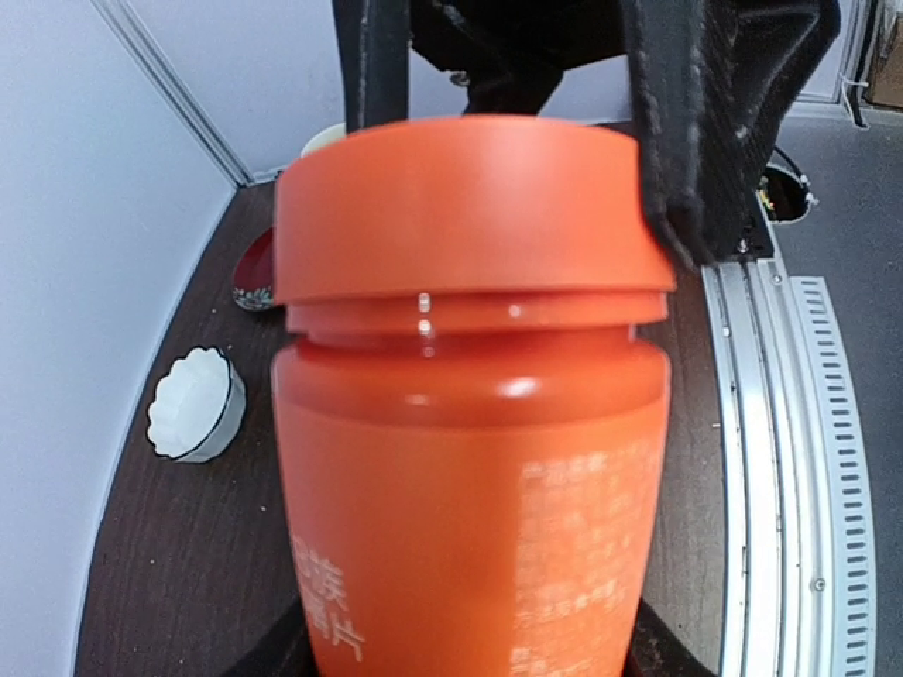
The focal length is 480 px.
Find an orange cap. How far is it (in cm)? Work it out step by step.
Location: (481, 203)
Endpoints: (469, 117), (475, 291)
Size in the image = √((475 − 469)² + (291 − 117)²) = 174 px
Physical size ≈ 1.6 cm
Distance = focal length × physical size ÷ size in the image = 480 × 1.6 ÷ 174 = 4.4 cm
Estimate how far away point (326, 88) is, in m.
0.62
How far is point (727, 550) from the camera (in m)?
0.29
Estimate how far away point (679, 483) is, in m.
0.33
